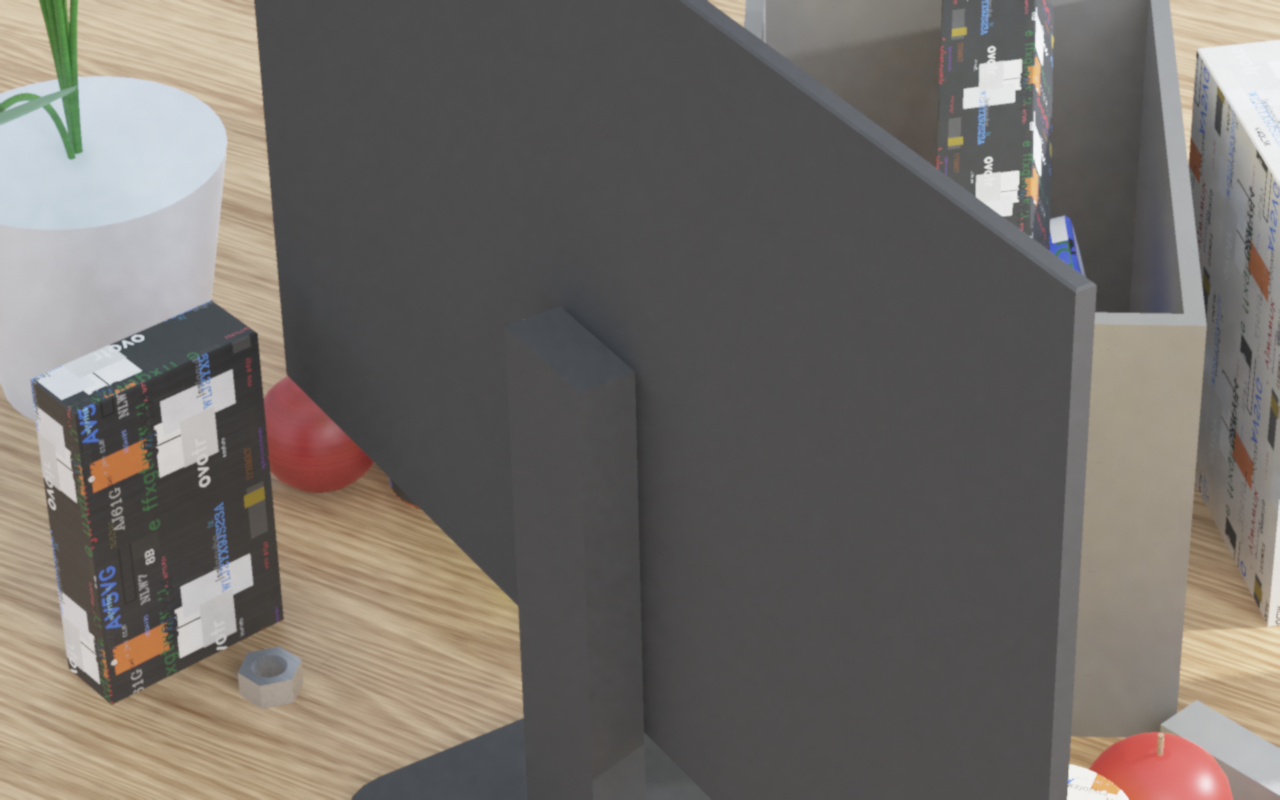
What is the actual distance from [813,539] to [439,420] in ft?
0.996

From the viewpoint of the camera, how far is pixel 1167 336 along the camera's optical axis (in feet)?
5.202

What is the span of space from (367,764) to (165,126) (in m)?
0.378

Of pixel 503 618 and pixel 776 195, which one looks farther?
pixel 503 618

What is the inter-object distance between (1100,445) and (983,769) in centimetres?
32.5

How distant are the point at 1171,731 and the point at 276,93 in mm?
481

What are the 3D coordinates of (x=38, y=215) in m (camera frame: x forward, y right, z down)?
(1.838, -0.288, -0.088)

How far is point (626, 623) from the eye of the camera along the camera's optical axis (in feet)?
4.982

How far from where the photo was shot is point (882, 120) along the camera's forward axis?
6.139ft

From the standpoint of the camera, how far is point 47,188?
185.9 centimetres

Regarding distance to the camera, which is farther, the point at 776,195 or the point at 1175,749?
the point at 1175,749

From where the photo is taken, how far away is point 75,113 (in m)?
1.872

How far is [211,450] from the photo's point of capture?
171.1cm

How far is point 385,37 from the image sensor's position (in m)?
1.559

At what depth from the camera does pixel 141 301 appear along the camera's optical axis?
1.872 metres

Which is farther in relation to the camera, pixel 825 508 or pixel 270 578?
pixel 270 578

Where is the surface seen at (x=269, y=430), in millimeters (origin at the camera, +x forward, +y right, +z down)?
(1845, -178, 15)
